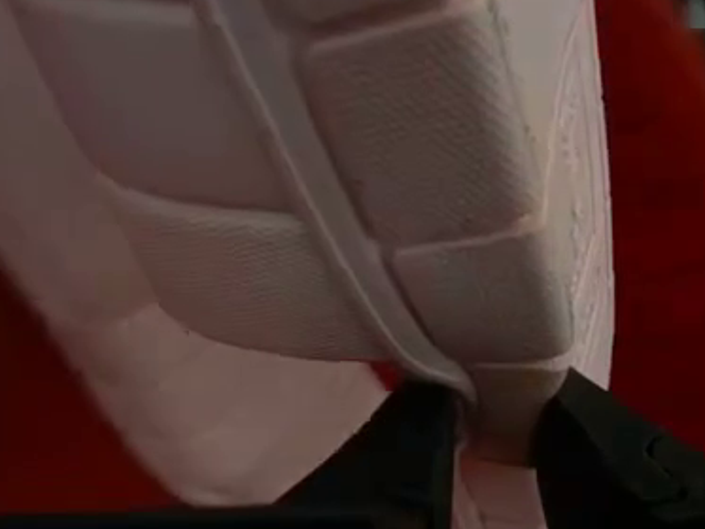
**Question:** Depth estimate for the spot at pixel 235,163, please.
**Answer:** Around 3.2in.

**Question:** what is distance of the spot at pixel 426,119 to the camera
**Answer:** 2.7in.

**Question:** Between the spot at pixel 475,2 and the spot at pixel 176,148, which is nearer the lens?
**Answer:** Pretty sure it's the spot at pixel 475,2.

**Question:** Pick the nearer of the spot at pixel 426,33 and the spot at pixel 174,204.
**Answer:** Should be the spot at pixel 426,33.

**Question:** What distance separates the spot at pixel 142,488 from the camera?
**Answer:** 9.2in.

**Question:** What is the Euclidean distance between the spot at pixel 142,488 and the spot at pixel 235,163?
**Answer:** Around 7.5in.

